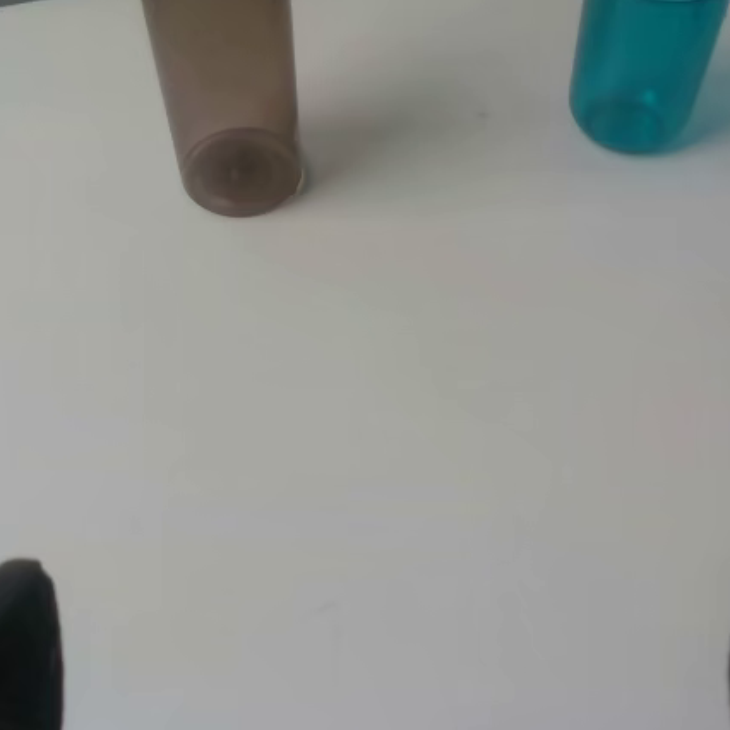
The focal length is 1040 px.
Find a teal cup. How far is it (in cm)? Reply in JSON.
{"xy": [652, 36], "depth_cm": 48.5}
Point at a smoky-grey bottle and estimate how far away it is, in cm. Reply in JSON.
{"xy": [215, 65], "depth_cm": 44.7}
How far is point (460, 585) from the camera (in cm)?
39.1
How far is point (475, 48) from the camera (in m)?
0.601
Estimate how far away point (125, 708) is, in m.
0.361
